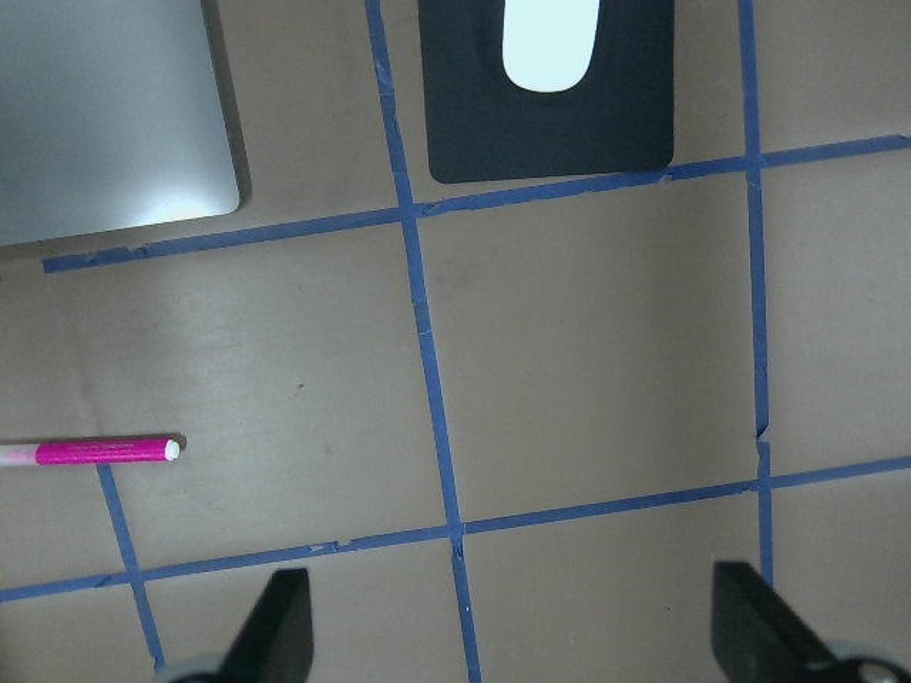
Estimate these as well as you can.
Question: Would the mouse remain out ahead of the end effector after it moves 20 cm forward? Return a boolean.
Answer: true

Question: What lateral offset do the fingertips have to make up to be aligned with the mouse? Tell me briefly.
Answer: Probably 4.4 cm right.

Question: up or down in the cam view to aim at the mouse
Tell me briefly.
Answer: Needs to go up.

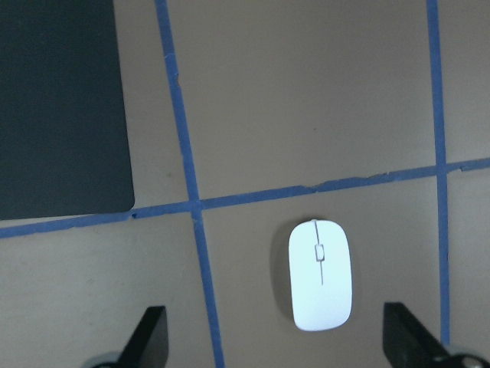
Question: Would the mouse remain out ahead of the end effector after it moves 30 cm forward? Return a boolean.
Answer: false

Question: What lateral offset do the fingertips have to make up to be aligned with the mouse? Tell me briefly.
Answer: Probably 5.6 cm right.

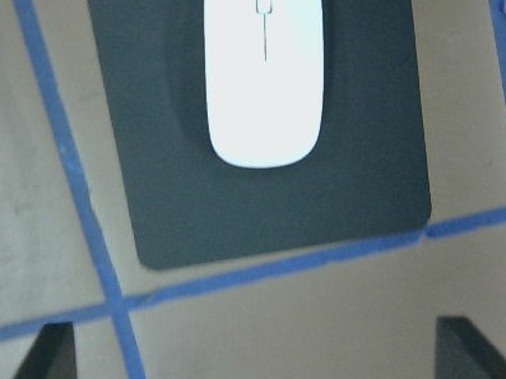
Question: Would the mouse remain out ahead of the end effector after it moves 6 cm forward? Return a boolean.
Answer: true

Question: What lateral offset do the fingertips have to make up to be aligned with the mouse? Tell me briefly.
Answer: Probably 1.5 cm right.

